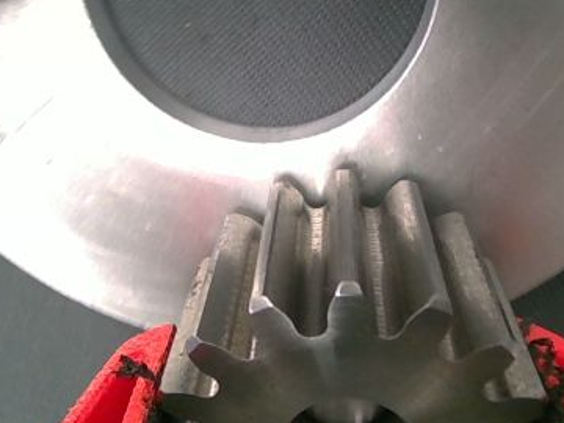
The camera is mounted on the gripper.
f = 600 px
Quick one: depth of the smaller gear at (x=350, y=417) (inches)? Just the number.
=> 3
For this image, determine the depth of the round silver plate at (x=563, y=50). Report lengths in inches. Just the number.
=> 3
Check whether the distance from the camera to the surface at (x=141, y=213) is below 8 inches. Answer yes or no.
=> Yes
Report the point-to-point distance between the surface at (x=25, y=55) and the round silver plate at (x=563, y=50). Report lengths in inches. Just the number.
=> 3
